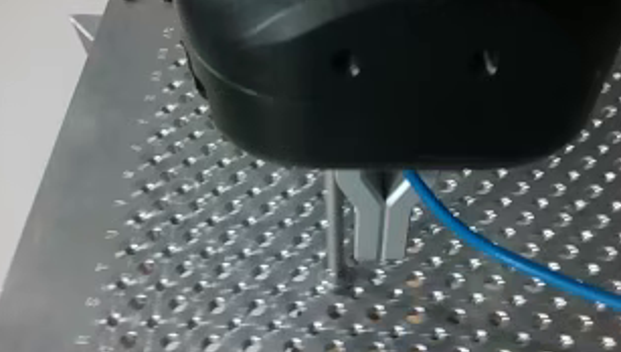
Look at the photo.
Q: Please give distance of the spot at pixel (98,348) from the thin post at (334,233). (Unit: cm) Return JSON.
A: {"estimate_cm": 13.0}
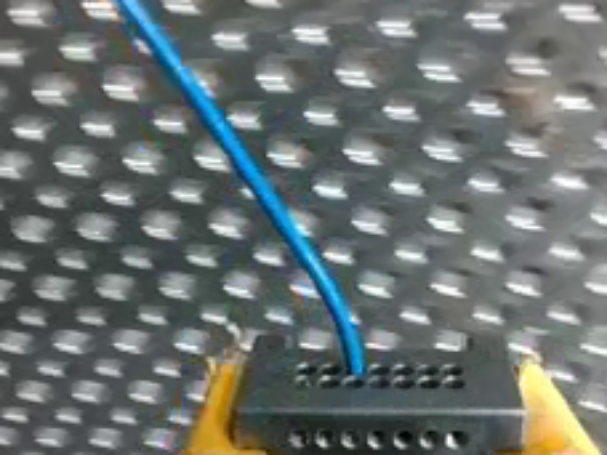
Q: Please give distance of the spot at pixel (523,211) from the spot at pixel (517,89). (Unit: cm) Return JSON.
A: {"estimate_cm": 3.2}
